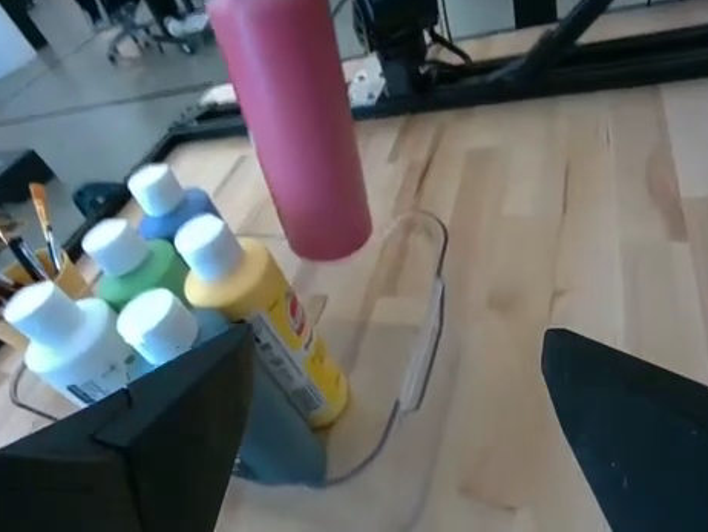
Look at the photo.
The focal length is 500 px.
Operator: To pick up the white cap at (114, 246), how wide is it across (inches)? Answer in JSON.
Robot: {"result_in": 1.3}
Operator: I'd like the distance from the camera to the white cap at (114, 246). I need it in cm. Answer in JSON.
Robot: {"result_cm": 26.8}
